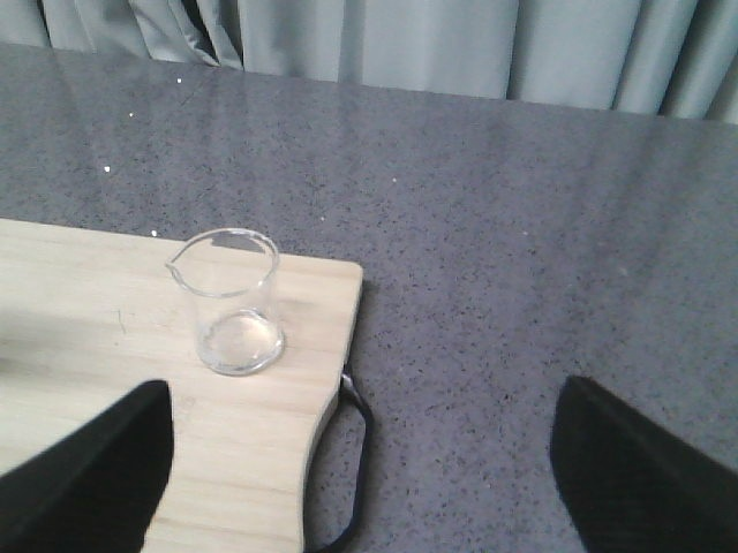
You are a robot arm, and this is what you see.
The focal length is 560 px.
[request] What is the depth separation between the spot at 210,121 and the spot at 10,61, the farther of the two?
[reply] 8.0 cm
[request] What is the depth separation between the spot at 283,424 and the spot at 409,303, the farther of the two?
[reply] 9.4 cm
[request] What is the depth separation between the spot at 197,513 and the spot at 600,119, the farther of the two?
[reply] 35.1 cm
